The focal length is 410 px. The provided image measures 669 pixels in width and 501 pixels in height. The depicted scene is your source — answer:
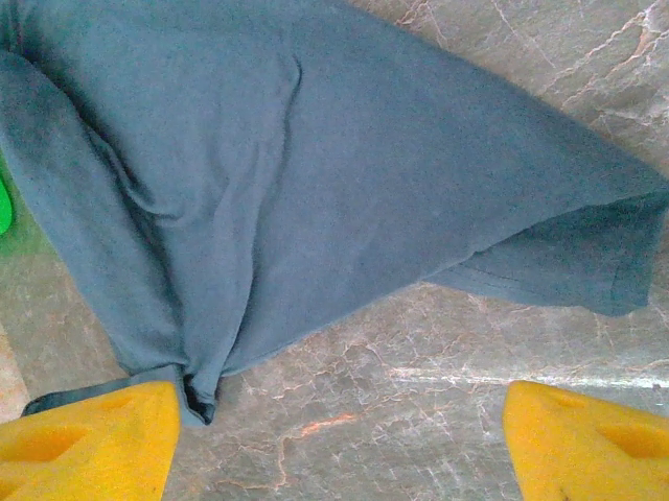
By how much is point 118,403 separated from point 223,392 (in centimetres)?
26.2

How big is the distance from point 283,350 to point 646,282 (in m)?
0.202

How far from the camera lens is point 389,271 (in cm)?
21.1

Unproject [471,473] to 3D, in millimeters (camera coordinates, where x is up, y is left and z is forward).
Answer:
(-122, -72, 219)

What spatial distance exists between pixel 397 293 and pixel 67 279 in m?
0.373

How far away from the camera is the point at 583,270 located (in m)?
0.160

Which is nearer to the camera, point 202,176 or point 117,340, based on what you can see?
point 202,176

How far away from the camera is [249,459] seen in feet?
1.072

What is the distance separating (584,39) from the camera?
0.147m

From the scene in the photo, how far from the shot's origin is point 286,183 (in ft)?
0.771

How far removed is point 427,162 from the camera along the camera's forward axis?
0.618 ft

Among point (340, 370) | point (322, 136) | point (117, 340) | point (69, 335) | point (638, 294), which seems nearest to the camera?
point (638, 294)

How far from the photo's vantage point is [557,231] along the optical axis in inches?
6.43

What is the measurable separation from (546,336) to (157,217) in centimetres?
26.4

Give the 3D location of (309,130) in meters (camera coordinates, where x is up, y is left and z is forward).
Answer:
(0.062, 0.015, 0.218)

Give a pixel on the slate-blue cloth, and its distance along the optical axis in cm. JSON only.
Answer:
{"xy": [315, 177], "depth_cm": 22.4}

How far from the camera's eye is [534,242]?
0.555ft

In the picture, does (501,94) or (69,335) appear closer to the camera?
(501,94)
